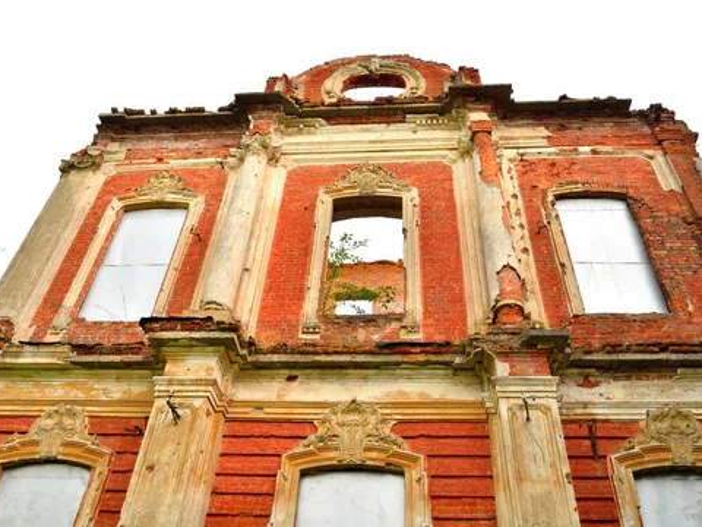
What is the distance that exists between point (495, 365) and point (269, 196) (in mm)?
4494

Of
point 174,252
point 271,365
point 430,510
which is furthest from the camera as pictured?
point 174,252

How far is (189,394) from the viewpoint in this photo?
6385 mm

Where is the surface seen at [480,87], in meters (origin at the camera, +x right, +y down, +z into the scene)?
(2.16, -2.94, 10.19)

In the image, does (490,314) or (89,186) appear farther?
(89,186)

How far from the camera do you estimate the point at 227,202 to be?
926cm

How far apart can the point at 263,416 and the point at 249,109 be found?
5.89 metres

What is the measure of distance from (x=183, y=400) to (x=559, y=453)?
3.74 meters

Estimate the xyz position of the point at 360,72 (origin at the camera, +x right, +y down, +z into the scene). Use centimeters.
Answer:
(19, -369, 1188)

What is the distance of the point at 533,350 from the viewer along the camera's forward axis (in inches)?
250

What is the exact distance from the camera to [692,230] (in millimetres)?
8318

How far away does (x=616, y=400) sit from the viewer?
645 cm

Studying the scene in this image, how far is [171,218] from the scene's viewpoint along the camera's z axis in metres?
9.53

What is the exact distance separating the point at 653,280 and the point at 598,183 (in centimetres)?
188

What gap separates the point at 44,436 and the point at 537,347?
17.6ft

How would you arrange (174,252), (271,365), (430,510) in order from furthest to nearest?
(174,252), (271,365), (430,510)

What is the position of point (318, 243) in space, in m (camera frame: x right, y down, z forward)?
(-0.46, -0.28, 8.62)

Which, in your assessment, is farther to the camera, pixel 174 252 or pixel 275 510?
pixel 174 252

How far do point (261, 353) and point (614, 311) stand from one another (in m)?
4.38

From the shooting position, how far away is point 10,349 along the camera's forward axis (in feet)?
24.6

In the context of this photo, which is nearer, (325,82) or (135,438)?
(135,438)

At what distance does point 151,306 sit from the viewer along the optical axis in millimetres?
8264

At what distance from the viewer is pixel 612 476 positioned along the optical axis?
5.92 metres
